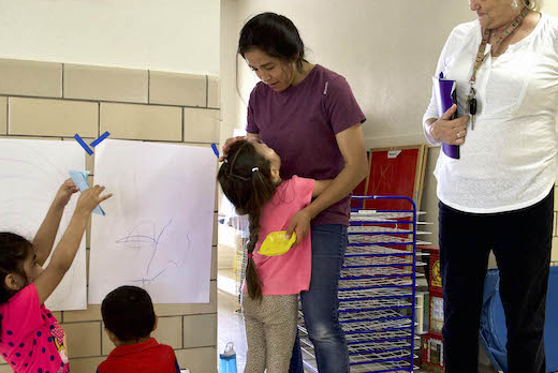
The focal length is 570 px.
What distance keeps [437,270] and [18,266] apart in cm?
178

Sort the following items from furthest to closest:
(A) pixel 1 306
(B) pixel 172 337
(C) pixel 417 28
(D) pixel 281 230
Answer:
1. (C) pixel 417 28
2. (B) pixel 172 337
3. (D) pixel 281 230
4. (A) pixel 1 306

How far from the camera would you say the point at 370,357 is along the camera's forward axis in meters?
2.59

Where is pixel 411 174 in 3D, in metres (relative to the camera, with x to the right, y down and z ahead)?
(0.67, -0.06, 2.90)

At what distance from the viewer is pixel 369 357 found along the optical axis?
2582mm

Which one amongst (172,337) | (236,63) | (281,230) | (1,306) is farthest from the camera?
(236,63)

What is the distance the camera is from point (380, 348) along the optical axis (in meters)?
2.50

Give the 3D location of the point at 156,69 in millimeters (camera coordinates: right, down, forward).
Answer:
(-387, -369, 1825)

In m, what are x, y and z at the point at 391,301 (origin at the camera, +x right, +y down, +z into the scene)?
(0.49, 0.51, 2.51)

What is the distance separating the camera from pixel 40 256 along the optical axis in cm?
155

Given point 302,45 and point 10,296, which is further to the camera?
point 302,45

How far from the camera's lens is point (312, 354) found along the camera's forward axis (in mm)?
2610

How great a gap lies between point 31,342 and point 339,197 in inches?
33.8

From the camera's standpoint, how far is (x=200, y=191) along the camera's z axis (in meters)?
1.86

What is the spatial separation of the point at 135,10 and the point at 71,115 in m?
0.39

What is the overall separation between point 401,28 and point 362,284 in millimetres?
1483

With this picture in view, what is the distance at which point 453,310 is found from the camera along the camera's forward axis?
1.62 m

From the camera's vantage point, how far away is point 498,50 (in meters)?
1.51

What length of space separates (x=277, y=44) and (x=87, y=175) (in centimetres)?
69

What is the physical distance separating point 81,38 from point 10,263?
2.51ft

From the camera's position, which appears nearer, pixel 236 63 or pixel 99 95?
pixel 99 95

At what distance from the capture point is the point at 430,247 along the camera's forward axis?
8.68ft

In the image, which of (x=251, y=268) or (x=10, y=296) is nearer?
(x=10, y=296)
